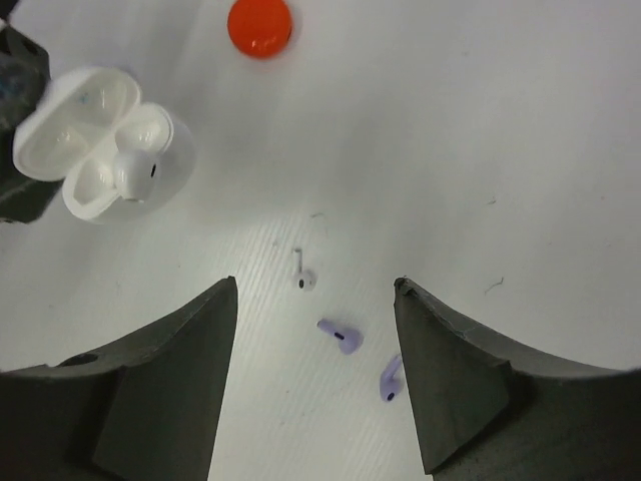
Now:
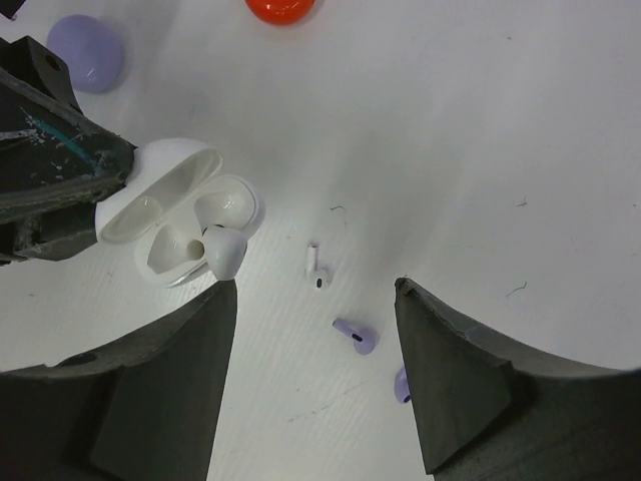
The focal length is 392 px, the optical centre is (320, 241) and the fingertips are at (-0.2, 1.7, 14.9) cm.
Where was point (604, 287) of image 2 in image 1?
[581, 280]
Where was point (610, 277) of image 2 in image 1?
[586, 269]
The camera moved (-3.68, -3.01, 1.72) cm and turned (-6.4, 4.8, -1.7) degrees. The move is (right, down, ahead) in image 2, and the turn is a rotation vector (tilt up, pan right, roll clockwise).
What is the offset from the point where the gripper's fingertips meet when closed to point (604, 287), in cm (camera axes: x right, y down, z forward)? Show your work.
Match in image 1: (581, 280)
Lens distortion: small
Corrected for the turn = (581, 280) rotated by (6.4, -4.8, 1.7) degrees = (534, 242)
Shift in x = 534 − 604 = -70 px
Pixels from centre = 534 − 320 = 214 px
Depth = (focal length × move right − pixels from centre × move ahead) ÷ shift = (392 × (-3.68) − 214 × 1.72) ÷ (-70) = (-1442.56 − 368.08) ÷ (-70) = -1810.64 ÷ (-70) = 25.9 cm
Right of the camera ≈ 19.0 cm
Down from the camera ≈ 3.0 cm
Offset = (right, down, depth) − fingertips = (19.0, 3.0, 25.9) − (-0.2, 1.7, 14.9) = (19.2, 1.3, 11.0) cm
Between the fingers? no
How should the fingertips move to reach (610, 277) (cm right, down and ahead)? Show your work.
Match in image 1: (586, 269)
Lens distortion: small
Corrected for the turn = (586, 269) rotated by (6.4, -4.8, 1.7) degrees = (540, 232)
Shift in x = 540 − 610 = -70 px
Pixels from centre = 540 − 320 = 220 px
Depth = (focal length × move right − pixels from centre × move ahead) ÷ shift = (392 × (-3.68) − 220 × 1.72) ÷ (-70) = (-1442.56 − 378.4) ÷ (-70) = -1820.96 ÷ (-70) = 26.0 cm
Right of the camera ≈ 19.5 cm
Down from the camera ≈ 2.4 cm
Offset = (right, down, depth) − fingertips = (19.5, 2.4, 26.0) − (-0.2, 1.7, 14.9) = (19.7, 0.7, 11.1) cm
Between the fingers? no
